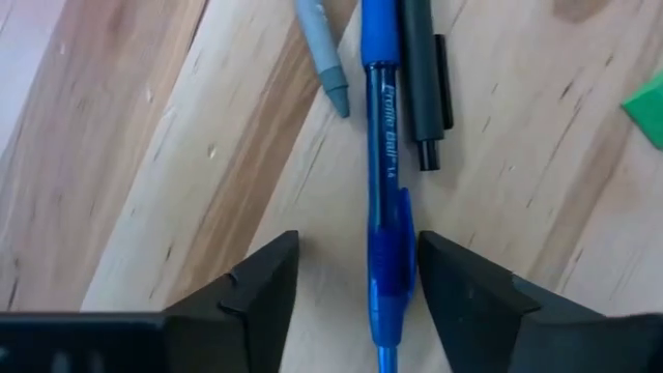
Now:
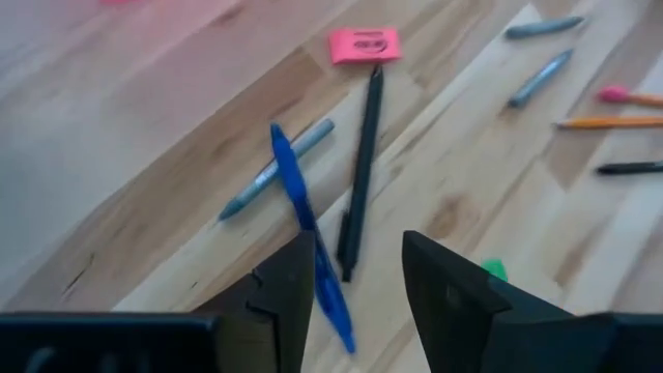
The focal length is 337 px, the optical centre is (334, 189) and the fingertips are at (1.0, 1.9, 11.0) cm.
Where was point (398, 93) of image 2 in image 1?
out of view
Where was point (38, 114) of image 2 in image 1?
out of view
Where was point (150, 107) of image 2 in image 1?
out of view
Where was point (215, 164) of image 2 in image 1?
[119, 50]
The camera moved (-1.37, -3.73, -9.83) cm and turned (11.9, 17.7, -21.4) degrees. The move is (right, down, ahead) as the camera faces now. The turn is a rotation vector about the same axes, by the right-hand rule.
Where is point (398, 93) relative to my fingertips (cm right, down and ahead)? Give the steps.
Same point in image 1: out of view, so can't triangulate
Depth ≈ 23.5 cm
Right of the camera = (x - centre x) * depth / focal length = (398 - 334) * 23.5 / 337 = 4.5 cm
Down from the camera = (y - centre y) * depth / focal length = (93 - 189) * 23.5 / 337 = -6.7 cm
From the fingertips = (right, down, depth) - fingertips = (4.5, -6.7, 23.5) - (1.0, 1.9, 11.0) = (3.5, -8.6, 12.5) cm
Between the fingers? no
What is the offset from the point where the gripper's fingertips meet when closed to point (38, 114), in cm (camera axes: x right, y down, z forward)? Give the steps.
Same point in image 1: out of view, so can't triangulate
Depth ≈ 17.1 cm
Right of the camera ≈ -15.2 cm
Down from the camera ≈ -3.9 cm
From the fingertips = (right, down, depth) - fingertips = (-15.2, -3.9, 17.1) - (1.0, 1.9, 11.0) = (-16.2, -5.8, 6.1) cm
Between the fingers? no
